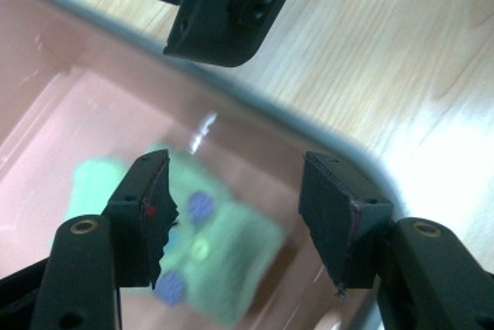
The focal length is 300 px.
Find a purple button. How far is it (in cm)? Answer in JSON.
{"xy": [201, 204], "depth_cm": 16.1}
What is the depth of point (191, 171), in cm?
17.4
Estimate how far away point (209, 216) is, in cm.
15.9
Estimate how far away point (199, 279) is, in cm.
15.2
